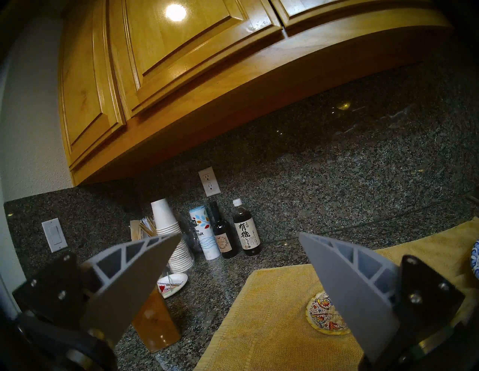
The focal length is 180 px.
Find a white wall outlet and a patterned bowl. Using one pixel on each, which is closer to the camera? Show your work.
White wall outlet: at (207, 175), depth ≈ 73.6 cm
Patterned bowl: at (323, 316), depth ≈ 27.7 cm
Compare the depths: 27.7 < 73.6
Answer: patterned bowl
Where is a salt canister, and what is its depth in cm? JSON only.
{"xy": [198, 214], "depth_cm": 70.3}
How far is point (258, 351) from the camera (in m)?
0.255
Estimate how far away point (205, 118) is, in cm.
47.5
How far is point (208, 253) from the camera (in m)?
0.706
